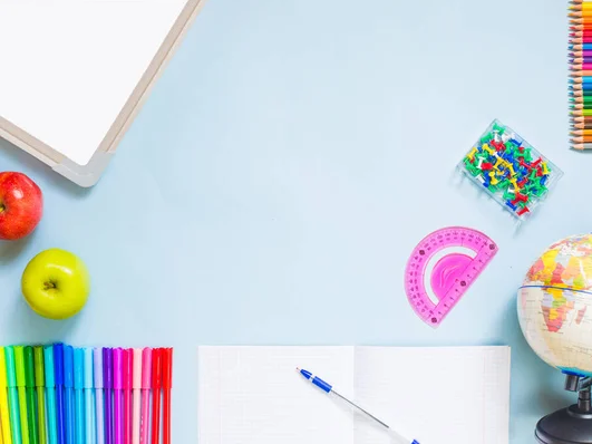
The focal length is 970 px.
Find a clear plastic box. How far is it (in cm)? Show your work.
Pixel: (510, 170)
Edge pixels: (476, 142), (544, 199)
Apparent span = sqrt((544 - 476)^2 + (199 - 142)^2) = 89 px
Actual span ≈ 9.7 cm
Depth = focal length * actual span / apparent span = 970 * 9.7 / 89 = 105.7 cm
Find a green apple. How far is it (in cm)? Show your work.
Pixel: (56, 283)
Edge pixels: (47, 250), (65, 318)
Apparent span = sqrt((65 - 47)^2 + (318 - 250)^2) = 70 px
Actual span ≈ 7.5 cm
Depth = focal length * actual span / apparent span = 970 * 7.5 / 70 = 103.9 cm
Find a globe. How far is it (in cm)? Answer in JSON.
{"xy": [588, 305], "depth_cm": 93.9}
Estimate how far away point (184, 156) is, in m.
1.08
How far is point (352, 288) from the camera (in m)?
1.08
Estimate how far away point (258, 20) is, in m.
1.07
